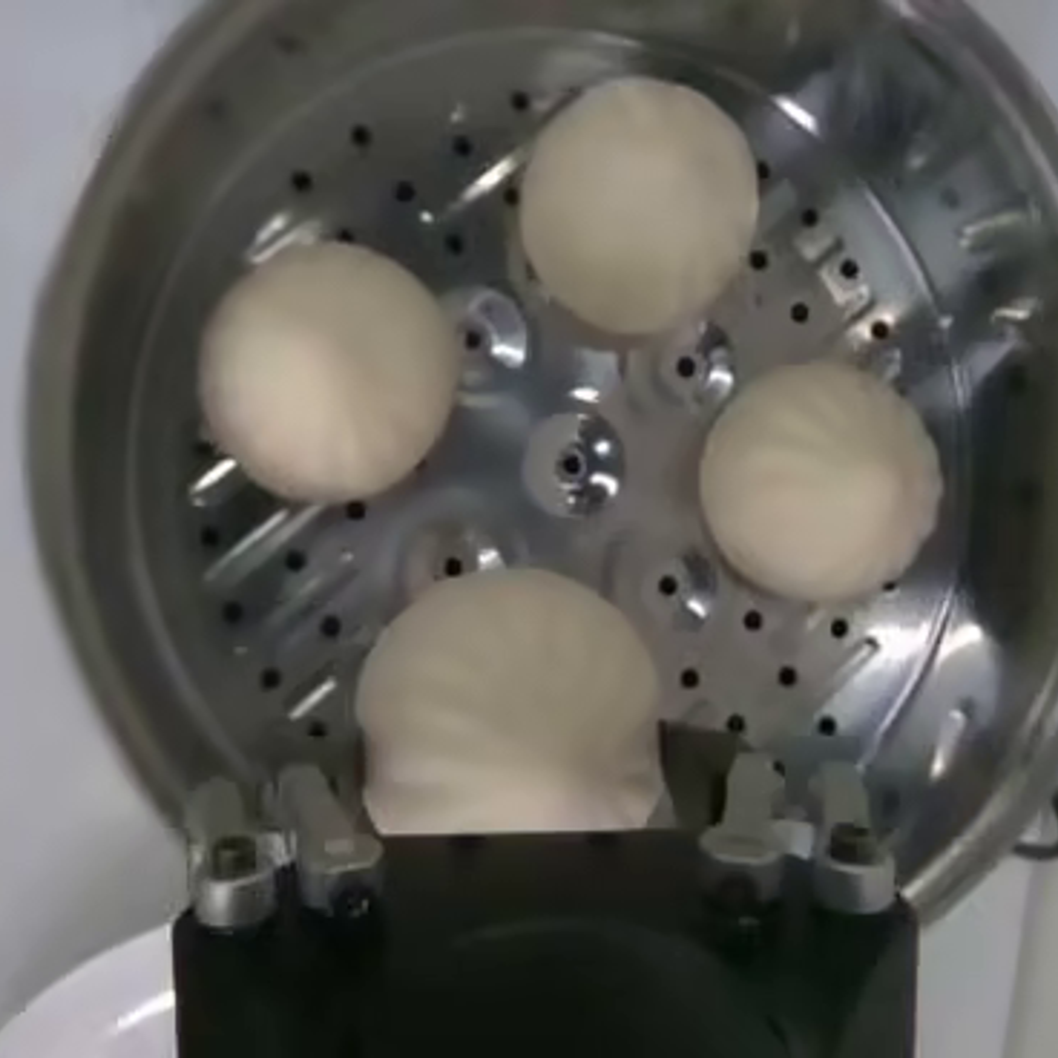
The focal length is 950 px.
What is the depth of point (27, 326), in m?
0.434
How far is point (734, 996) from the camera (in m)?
0.130
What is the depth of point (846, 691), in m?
0.319
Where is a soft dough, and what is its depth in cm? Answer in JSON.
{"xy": [329, 366], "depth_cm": 25.9}
